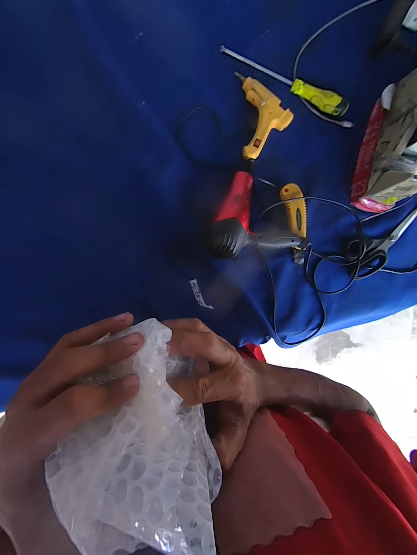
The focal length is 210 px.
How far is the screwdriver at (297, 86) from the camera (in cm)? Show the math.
Edges: (222, 45), (343, 114)
Actual span across the view ≈ 25.0 cm
Span in the image = √((343 - 222)² + (114 - 45)²) = 139 px
Depth = focal length × actual span / span in the image = 210 × 25.0 / 139 = 37.8 cm
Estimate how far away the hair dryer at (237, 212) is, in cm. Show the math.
Edges: (208, 241), (307, 241)
Actual span across the view ≈ 17.2 cm
Span in the image = 307 - 208 = 99 px
Depth = focal length × actual span / span in the image = 210 × 17.2 / 99 = 36.5 cm
